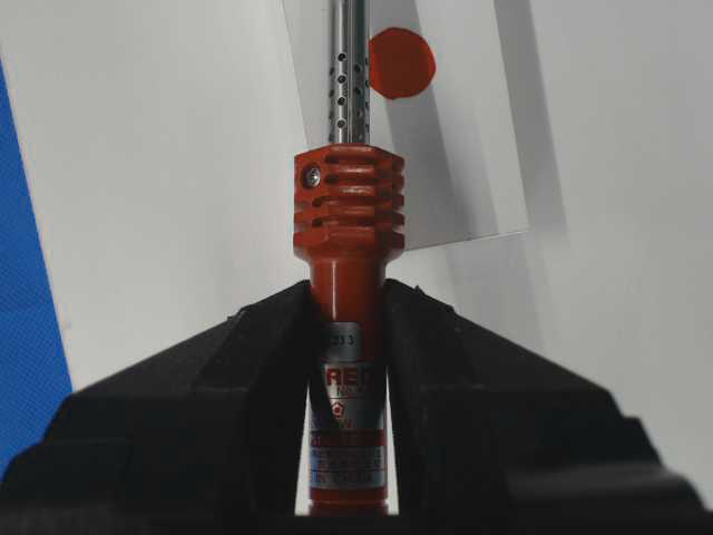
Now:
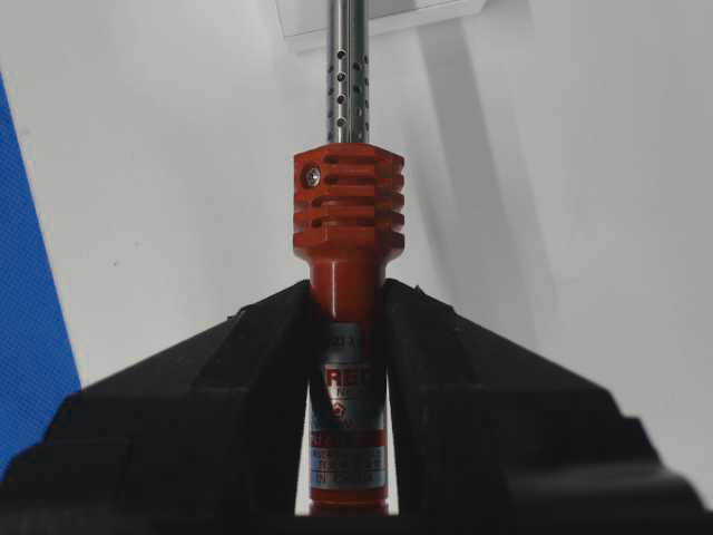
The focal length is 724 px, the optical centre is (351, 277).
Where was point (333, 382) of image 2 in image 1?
moved
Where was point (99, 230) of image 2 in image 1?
hidden
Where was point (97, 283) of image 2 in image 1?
hidden
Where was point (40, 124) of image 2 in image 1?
[82, 313]
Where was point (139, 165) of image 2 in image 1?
hidden
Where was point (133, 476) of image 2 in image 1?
on the gripper
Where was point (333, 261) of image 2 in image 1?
moved
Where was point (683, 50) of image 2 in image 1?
out of view
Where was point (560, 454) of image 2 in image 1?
on the gripper
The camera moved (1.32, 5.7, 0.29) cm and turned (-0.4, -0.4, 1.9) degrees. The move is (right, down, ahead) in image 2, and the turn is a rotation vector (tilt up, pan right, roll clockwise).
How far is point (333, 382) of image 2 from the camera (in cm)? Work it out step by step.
In image 1: it moved, so can't triangulate
Depth by eye ≈ 14.7 cm
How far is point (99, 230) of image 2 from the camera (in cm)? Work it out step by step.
In image 1: hidden, so can't triangulate
Depth by eye ≈ 21.5 cm
